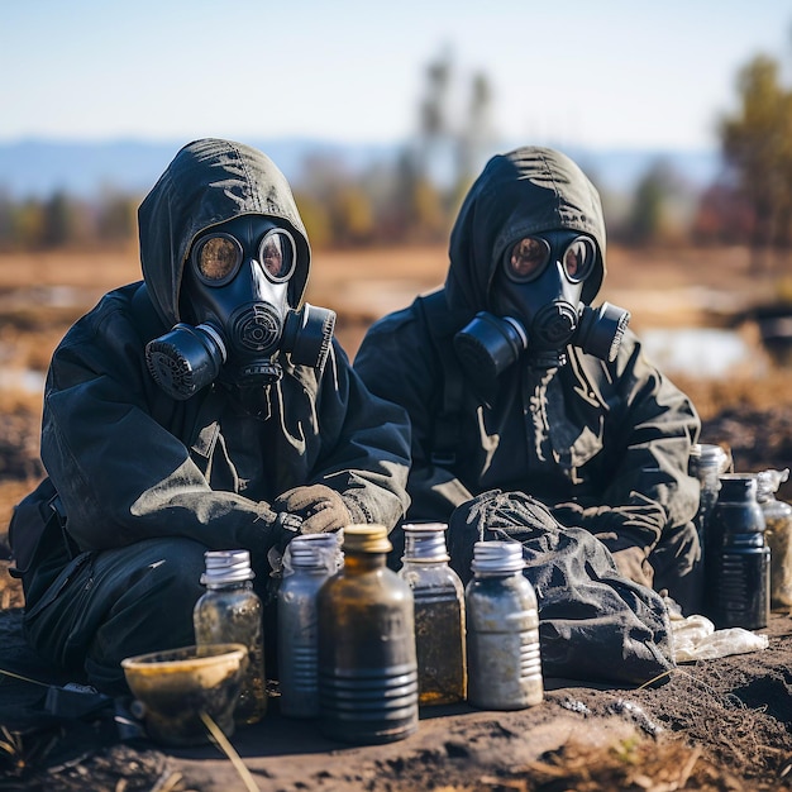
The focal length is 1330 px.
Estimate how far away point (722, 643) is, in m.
5.055
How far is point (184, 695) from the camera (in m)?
3.547
